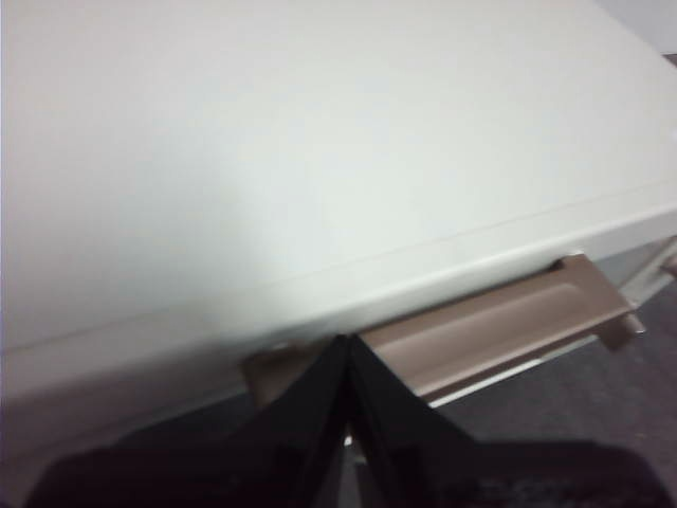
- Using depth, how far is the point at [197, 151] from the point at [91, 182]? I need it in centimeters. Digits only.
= 3
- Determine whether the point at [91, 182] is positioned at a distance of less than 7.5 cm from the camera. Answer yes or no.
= No
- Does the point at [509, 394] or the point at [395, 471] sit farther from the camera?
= point at [509, 394]
